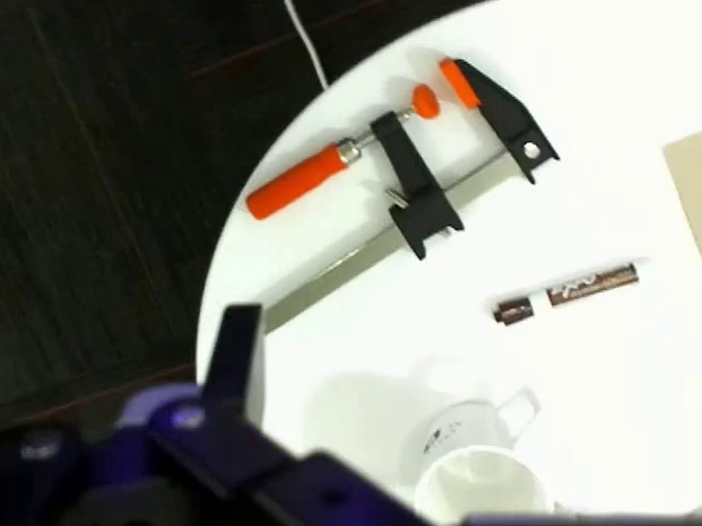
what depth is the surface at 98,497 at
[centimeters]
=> 11.0 cm
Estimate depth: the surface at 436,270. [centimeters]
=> 61.6 cm
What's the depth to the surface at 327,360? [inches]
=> 25.3 in
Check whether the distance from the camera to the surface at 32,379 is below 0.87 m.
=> no
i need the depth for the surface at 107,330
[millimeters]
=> 1431 mm
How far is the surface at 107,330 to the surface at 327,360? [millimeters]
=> 888 mm
